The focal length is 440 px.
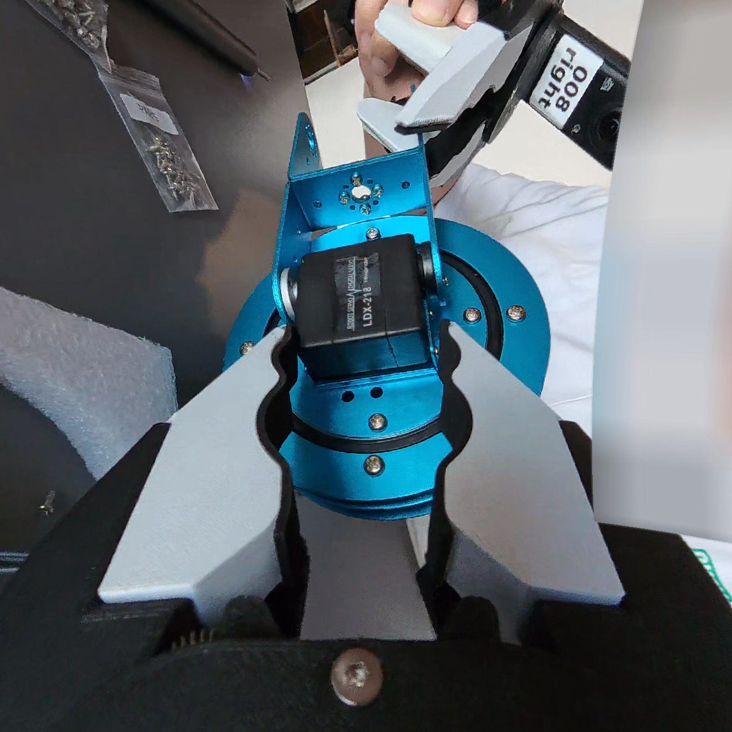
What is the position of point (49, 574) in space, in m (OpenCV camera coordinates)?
(-0.046, 0.031, 0.065)

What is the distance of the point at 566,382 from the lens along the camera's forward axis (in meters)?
0.34

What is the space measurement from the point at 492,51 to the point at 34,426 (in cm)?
20.8

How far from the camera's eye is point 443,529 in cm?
7.4

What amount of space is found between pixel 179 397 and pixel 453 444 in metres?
0.10

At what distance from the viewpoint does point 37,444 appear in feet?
0.34

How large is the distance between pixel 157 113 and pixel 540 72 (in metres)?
0.22

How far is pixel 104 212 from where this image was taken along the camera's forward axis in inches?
5.78

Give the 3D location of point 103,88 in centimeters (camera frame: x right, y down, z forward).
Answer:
(-9.7, -10.3, 16.7)

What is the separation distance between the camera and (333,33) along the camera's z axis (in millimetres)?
3272

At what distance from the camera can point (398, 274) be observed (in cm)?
13.9

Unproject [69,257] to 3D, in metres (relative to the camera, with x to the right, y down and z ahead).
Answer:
(-0.085, -0.031, 0.129)

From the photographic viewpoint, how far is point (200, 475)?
0.266 feet

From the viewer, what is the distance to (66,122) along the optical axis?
0.14m

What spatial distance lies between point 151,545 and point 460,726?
0.05 metres

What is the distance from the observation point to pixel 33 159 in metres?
0.13

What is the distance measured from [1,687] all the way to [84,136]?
15.8 cm

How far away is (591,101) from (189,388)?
0.887 feet
